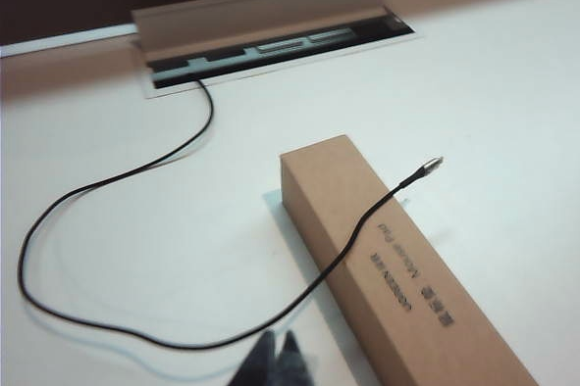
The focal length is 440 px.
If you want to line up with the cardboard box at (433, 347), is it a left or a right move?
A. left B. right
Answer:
B. right
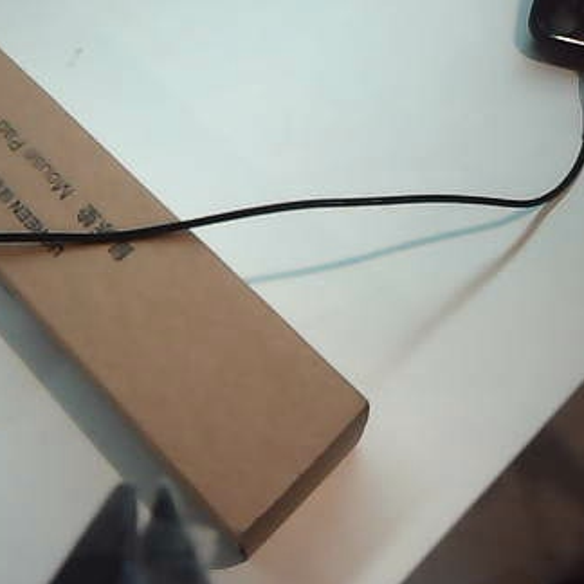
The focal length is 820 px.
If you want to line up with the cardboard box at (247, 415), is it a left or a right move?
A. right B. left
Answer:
A. right
